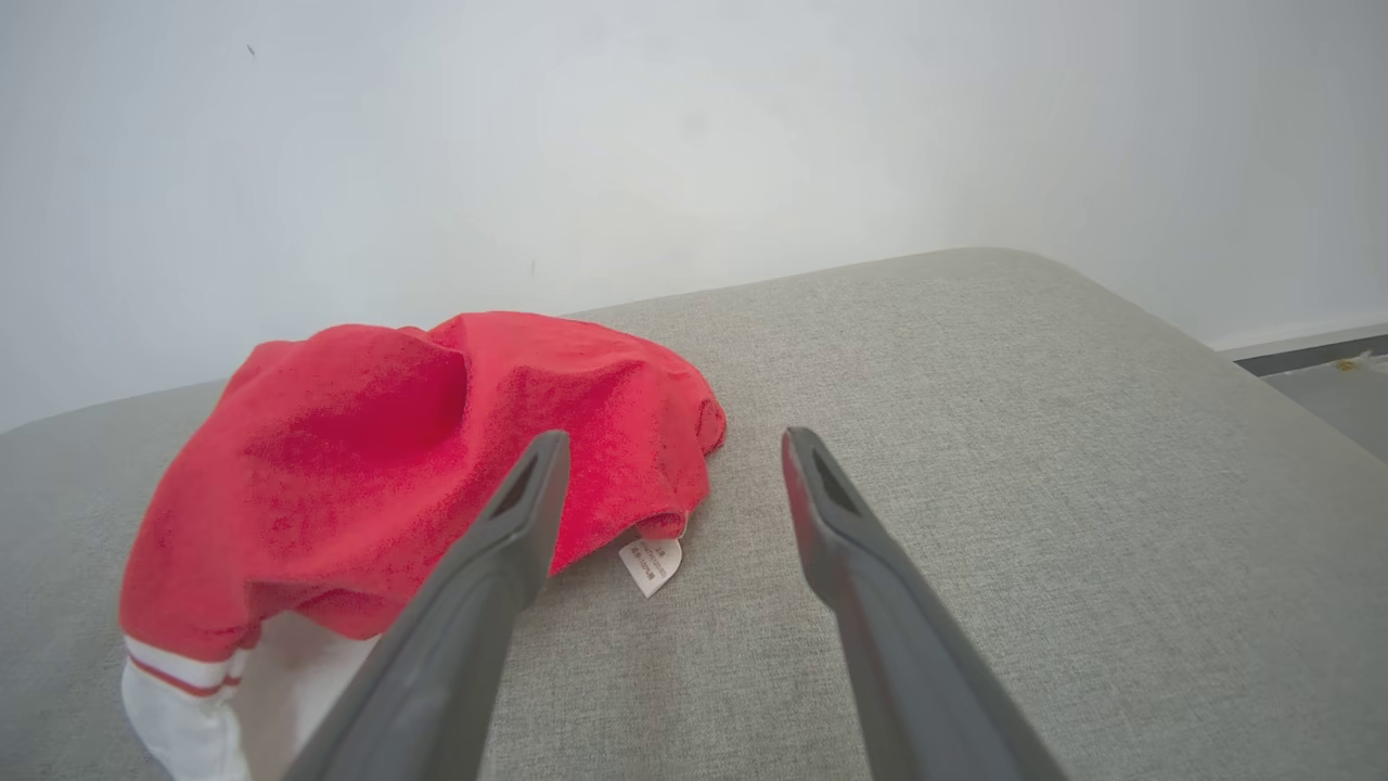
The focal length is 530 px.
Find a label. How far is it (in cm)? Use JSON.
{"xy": [653, 557], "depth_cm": 22.1}
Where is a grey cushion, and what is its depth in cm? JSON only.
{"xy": [1134, 516], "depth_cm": 21.2}
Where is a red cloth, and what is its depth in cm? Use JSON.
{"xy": [334, 475], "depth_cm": 18.2}
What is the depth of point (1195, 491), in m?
0.219
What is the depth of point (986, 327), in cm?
33.7
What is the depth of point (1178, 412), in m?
0.258
